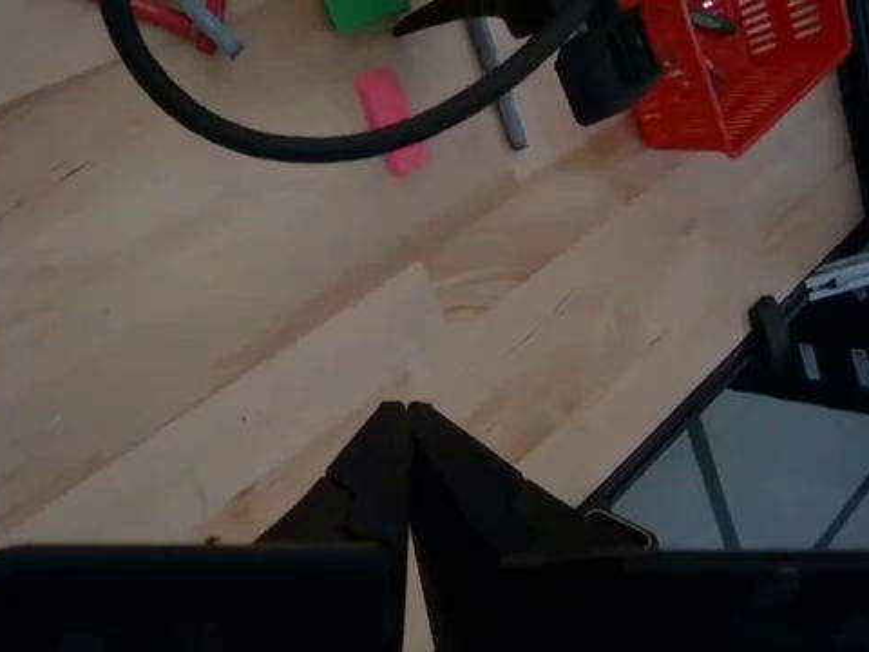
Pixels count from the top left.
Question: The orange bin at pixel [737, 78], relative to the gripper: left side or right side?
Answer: Aligning the TCP with the orange bin requires a shift to the right.

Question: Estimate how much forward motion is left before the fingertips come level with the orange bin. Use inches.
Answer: The remaining forward travel before the fingers are even with the orange bin is 13.6 inches.

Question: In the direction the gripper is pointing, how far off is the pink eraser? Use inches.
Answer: Measured along the approach axis, the fingertips are short of the pink eraser by 8.3 inches.

